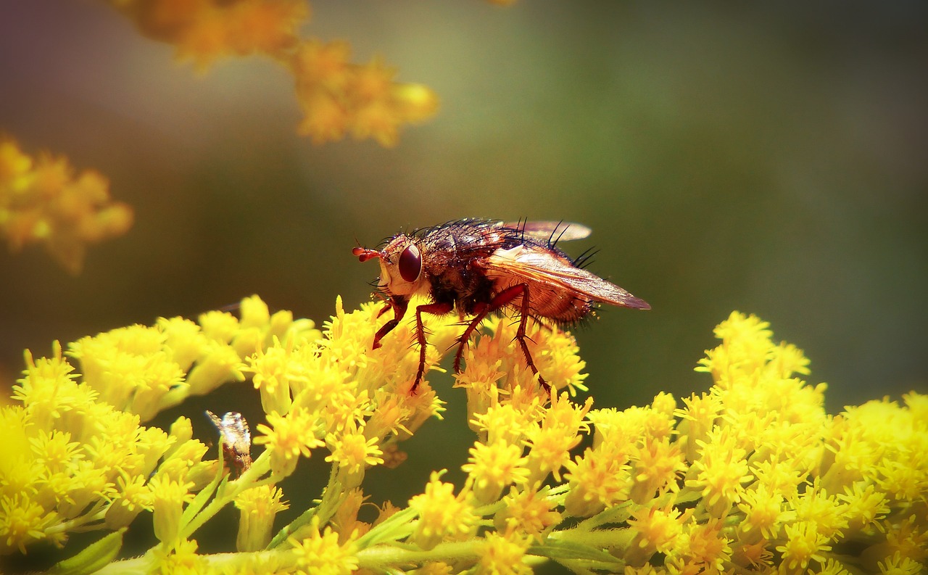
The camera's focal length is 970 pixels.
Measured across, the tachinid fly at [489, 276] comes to 0.7 cm.
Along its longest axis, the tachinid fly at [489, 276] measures 1.4 cm.
